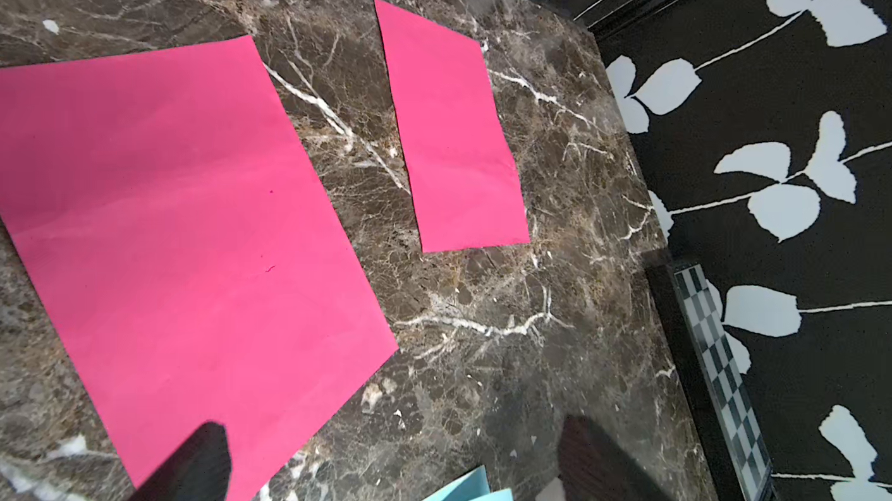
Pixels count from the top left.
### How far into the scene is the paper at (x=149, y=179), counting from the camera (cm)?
Approx. 20.8 cm.

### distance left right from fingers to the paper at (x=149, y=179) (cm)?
Left 11.7 cm.

